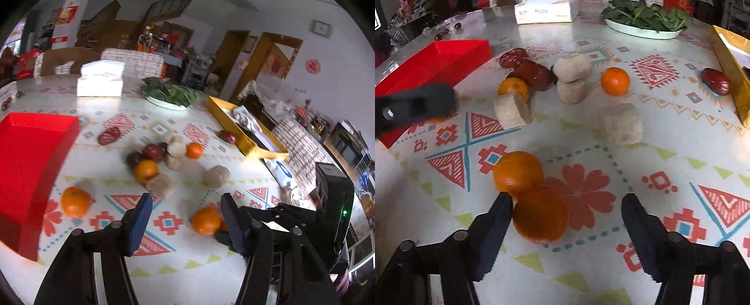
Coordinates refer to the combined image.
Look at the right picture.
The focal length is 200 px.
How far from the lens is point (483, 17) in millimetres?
574

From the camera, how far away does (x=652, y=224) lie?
0.261 feet

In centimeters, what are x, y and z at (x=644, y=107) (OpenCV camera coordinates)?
(8.5, -4.7, 19.4)

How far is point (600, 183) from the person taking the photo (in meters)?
0.148

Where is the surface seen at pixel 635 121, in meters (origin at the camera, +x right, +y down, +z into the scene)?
(0.054, -0.023, 0.140)

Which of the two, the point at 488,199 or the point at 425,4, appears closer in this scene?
the point at 488,199

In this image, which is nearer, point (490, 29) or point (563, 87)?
point (563, 87)

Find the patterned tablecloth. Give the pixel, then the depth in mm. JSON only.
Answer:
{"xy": [668, 146], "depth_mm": 160}

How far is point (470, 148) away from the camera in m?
0.183

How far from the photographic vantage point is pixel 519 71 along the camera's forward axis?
190 mm

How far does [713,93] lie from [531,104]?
9.26 inches

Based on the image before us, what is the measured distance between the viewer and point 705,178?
0.447 ft

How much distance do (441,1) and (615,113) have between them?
12.919 ft

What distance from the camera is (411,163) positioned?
179 millimetres

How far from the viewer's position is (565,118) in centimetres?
19.3

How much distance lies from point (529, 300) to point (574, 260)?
0.041 meters

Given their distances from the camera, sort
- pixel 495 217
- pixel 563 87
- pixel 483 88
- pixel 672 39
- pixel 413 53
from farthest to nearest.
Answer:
pixel 413 53 > pixel 672 39 > pixel 483 88 > pixel 563 87 > pixel 495 217

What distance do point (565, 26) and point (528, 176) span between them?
0.379m
